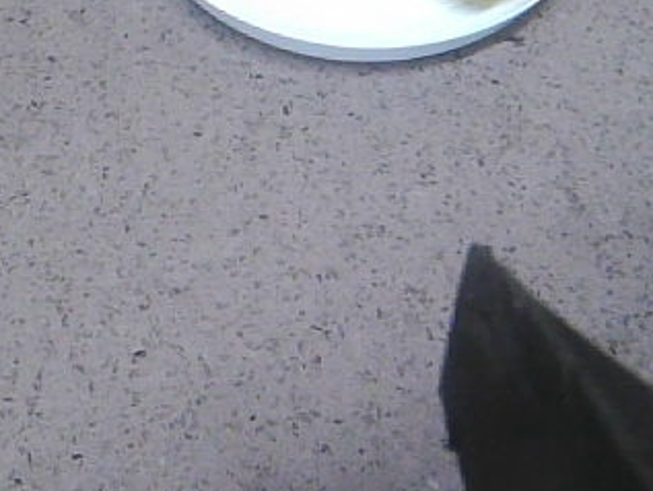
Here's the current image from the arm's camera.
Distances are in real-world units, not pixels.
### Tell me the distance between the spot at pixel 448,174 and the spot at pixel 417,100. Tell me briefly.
Best guess: 3.2cm.

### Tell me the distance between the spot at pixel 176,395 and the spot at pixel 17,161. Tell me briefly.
Best guess: 10.0cm.

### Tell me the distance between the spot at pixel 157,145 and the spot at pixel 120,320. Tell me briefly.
Best guess: 6.6cm.

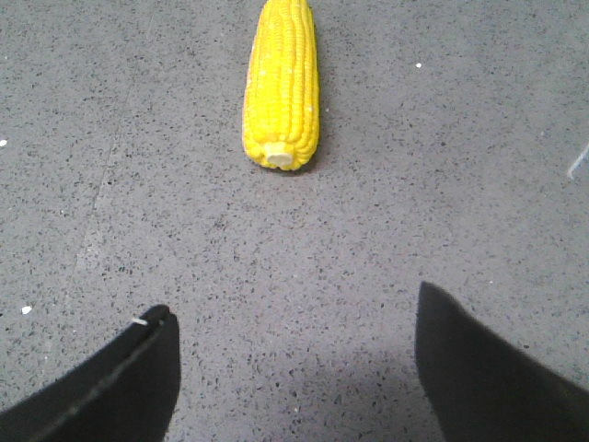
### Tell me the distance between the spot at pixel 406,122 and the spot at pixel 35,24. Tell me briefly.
Best guess: 32.5cm.

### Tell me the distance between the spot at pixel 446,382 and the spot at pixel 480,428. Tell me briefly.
Best guess: 1.5cm.

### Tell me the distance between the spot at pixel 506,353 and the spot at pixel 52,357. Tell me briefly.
Best guess: 24.4cm.

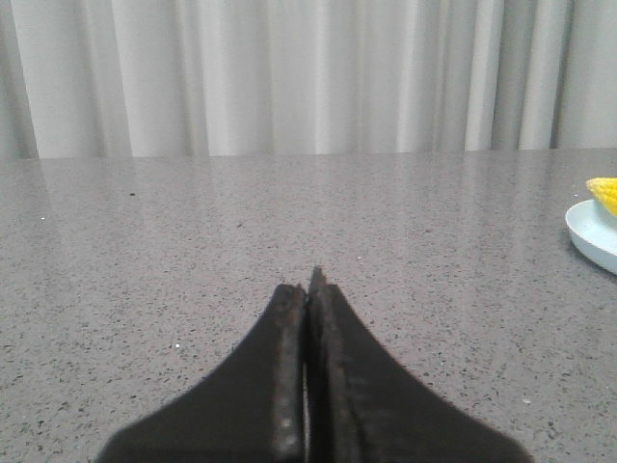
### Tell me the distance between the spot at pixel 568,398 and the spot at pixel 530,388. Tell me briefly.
Best guess: 1.7cm.

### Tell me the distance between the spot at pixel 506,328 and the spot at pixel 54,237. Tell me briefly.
Best guess: 39.9cm.

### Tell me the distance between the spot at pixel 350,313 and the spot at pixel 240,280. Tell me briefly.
Best guess: 26.5cm.

